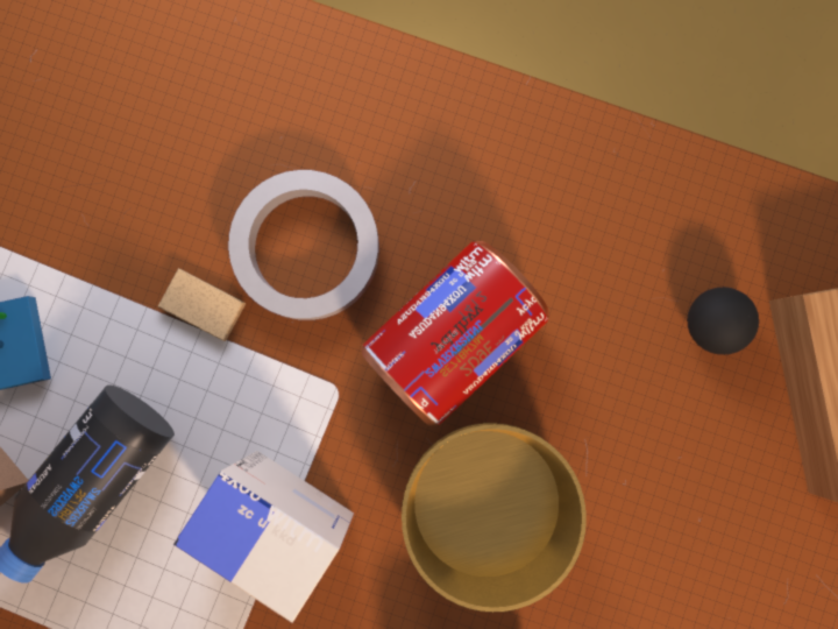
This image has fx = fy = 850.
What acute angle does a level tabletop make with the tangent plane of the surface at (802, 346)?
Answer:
Approx. 90 deg.
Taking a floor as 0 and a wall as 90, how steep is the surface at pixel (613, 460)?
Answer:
Approx. 0 deg.
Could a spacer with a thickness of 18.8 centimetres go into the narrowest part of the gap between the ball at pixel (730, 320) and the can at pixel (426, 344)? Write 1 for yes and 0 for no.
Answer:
0
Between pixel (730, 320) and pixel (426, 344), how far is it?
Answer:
Approx. 20.4 centimetres.
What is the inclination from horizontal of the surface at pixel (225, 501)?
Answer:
Approx. 0 deg.
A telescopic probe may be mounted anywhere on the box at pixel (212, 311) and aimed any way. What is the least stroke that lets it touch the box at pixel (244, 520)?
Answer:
Approx. 8.0 centimetres.
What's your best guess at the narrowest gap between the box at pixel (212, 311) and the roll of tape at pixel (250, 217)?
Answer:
Approx. 0.7 centimetres.
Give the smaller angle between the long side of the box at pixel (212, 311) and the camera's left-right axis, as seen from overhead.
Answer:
Approx. 28 deg.
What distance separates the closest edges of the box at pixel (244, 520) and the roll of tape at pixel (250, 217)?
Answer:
Approx. 9.6 centimetres.
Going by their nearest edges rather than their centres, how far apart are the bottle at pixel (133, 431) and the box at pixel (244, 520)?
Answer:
Approx. 5.0 centimetres.
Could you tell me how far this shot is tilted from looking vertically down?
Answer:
Approx. 3 deg.
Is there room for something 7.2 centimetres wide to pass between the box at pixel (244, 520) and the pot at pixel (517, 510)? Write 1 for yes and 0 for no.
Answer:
0
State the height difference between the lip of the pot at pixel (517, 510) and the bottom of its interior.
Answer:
Approx. 5.4 centimetres.
